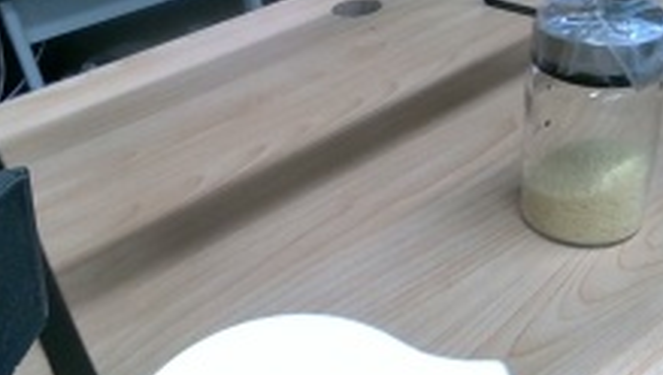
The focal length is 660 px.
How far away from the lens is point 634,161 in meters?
0.299

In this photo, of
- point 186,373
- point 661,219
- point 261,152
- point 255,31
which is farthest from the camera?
point 255,31

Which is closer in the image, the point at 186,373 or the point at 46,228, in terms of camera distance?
the point at 186,373

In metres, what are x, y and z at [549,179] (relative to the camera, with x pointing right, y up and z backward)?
(0.101, 0.004, -0.311)

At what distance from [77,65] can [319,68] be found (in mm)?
1730

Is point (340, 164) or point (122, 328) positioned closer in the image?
point (122, 328)

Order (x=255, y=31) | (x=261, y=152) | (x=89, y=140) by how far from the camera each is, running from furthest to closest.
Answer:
(x=255, y=31), (x=89, y=140), (x=261, y=152)

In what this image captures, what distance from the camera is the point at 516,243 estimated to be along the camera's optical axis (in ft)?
1.083

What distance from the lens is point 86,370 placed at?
0.788 ft

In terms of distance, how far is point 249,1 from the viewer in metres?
2.088

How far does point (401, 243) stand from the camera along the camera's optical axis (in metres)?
0.338

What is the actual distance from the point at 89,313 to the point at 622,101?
26.2 cm

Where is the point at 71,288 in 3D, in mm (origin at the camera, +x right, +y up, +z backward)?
(-135, -52, -334)

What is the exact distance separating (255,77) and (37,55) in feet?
5.456

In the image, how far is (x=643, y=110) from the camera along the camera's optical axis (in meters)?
0.283

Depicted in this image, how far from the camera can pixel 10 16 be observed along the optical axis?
1670 millimetres

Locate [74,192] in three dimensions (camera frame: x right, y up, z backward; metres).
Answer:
(-0.164, -0.003, -0.409)

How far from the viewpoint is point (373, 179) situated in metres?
0.388

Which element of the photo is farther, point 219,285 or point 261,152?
point 261,152

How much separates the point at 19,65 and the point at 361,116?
1.762 m

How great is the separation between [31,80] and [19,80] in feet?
0.614

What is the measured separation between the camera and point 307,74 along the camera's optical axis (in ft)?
1.686

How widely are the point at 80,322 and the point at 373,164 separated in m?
0.188
